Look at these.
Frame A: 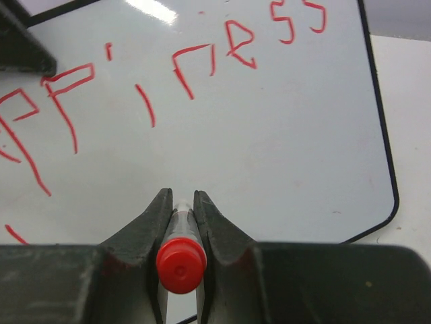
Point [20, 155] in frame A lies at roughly 20.8 cm from the camera.
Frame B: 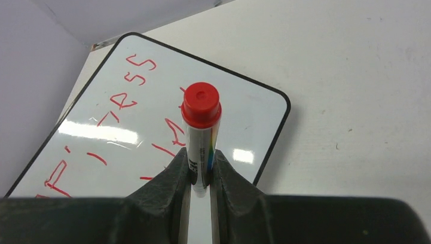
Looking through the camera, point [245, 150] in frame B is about 36.4 cm away.
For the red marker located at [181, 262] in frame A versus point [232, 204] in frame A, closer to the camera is the red marker located at [181, 262] in frame A.
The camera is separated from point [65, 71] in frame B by 87.3 cm.
